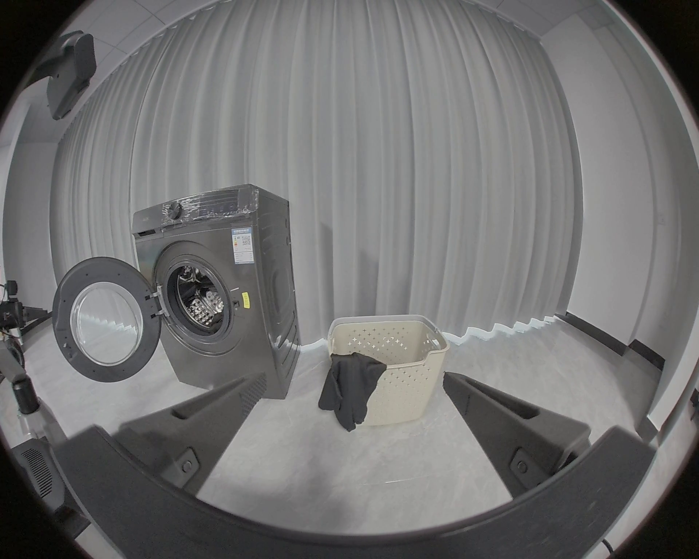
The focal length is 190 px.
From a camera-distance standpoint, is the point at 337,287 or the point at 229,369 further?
the point at 337,287

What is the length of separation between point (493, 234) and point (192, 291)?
1719 mm

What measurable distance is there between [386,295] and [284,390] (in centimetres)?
69.1

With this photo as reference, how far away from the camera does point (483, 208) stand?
2.868 feet

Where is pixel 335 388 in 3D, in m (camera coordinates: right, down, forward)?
(-0.040, 0.309, 0.490)

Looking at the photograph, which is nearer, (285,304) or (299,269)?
(285,304)

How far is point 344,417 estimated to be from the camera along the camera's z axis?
508mm

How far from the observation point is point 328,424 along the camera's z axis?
2.029 feet

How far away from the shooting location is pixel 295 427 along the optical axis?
597mm

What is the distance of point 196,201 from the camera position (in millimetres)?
480

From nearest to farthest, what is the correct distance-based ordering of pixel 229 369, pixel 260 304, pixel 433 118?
pixel 260 304 < pixel 229 369 < pixel 433 118

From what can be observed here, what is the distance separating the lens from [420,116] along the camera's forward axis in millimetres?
742

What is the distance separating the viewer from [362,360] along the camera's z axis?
0.495 metres

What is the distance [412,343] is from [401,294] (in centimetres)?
33.1

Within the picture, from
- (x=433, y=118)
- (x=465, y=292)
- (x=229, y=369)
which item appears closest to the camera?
(x=229, y=369)

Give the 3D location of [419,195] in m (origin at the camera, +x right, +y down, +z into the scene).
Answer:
(0.350, -0.422, 0.867)

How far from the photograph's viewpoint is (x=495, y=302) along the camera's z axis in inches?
41.11

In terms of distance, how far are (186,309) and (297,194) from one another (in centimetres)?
75.5

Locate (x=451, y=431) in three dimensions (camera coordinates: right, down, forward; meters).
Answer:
(0.386, 0.579, 0.542)

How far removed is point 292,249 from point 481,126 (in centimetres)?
126.9

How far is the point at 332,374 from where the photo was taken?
1.623ft

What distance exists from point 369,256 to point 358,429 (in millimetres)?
791

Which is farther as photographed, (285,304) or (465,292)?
(465,292)
